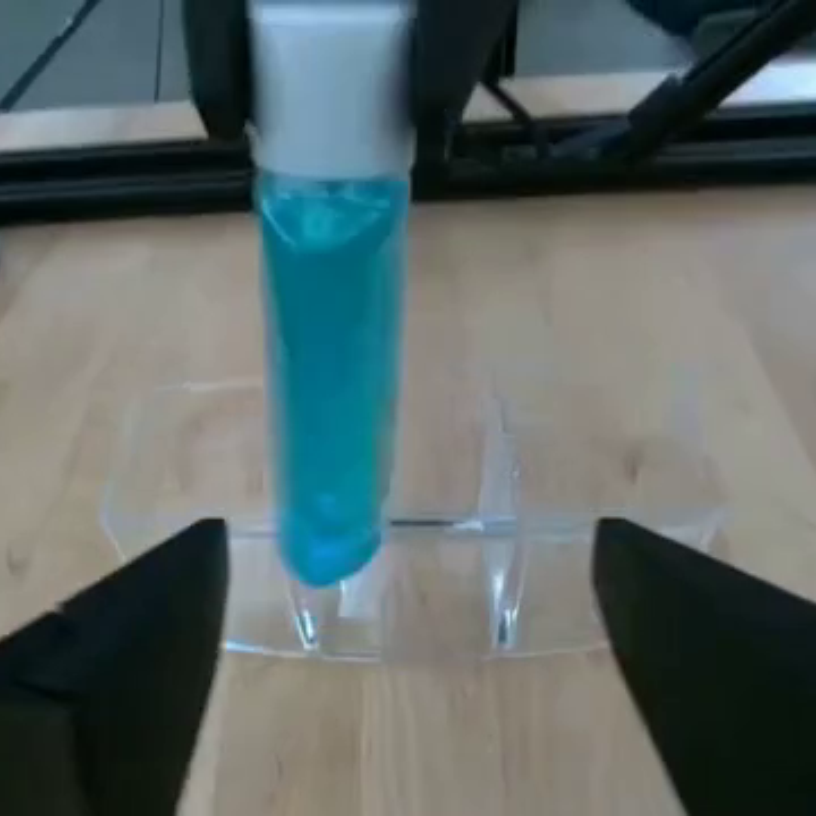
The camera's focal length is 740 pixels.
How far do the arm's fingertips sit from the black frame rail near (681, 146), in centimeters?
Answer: The black frame rail near (681, 146) is located 44 centimeters from the end effector's fingertips.
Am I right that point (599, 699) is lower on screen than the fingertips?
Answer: Yes.
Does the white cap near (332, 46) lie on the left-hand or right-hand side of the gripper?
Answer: For alignment with the white cap near (332, 46), the direction of travel is left.
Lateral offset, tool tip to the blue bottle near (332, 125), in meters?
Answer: The side offset from the fingertips to the blue bottle near (332, 125) works out to 0.01 meters to the left.
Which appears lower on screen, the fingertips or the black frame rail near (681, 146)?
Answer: In the shot, the fingertips appear lower than the black frame rail near (681, 146).
